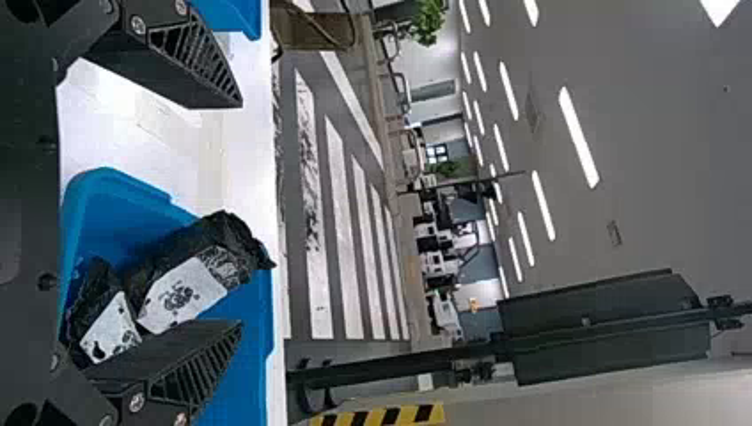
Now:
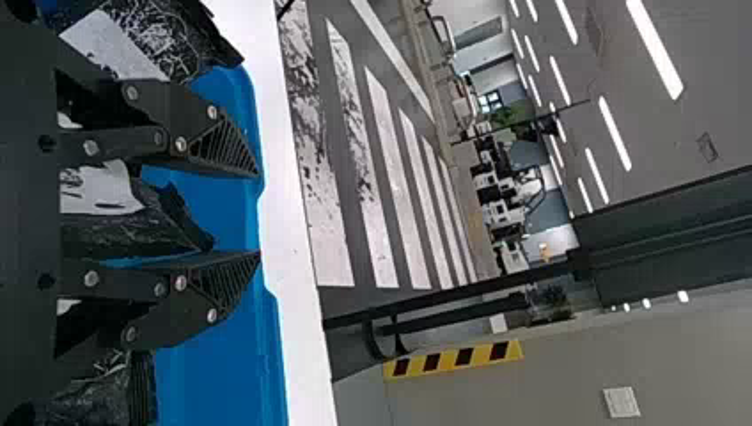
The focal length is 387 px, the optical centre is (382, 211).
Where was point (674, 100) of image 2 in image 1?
[591, 187]
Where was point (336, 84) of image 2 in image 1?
[296, 134]
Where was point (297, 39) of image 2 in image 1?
[269, 89]
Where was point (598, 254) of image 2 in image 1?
[516, 340]
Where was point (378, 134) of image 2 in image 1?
[331, 184]
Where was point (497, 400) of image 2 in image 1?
out of view
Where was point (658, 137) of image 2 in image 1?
[578, 216]
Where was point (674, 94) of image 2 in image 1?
[592, 183]
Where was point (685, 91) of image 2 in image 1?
[601, 182]
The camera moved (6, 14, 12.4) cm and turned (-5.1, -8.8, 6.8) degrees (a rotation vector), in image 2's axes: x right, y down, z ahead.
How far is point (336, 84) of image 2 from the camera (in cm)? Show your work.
Match in image 1: (296, 134)
Lens distortion: small
Corrected for the turn = (296, 134) rotated by (5.1, 8.8, -6.8) degrees = (345, 107)
Parallax in y = 107 - 84 = 23 px
Pixels from centre = 107 - 211 = -104 px
Depth = (focal length * move down - pixels from centre * move ahead) / parallax = (387 * 14 - (-104) * 12.4) / 23 = (5418 - (-1289.6)) / 23 = 6707.6 / 23 = 291.6 cm
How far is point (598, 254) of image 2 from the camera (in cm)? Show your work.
Match in image 1: (516, 340)
Lens distortion: small
Corrected for the turn = (516, 340) rotated by (5.1, 8.8, -6.8) degrees = (596, 289)
Parallax in y = 289 - 254 = 35 px
Pixels from centre = 289 - 211 = 78 px
Depth = (focal length * move down - pixels from centre * move ahead) / parallax = (387 * 14 - 78 * 12.4) / 35 = (5418 - 967.2) / 35 = 4450.8 / 35 = 127.2 cm
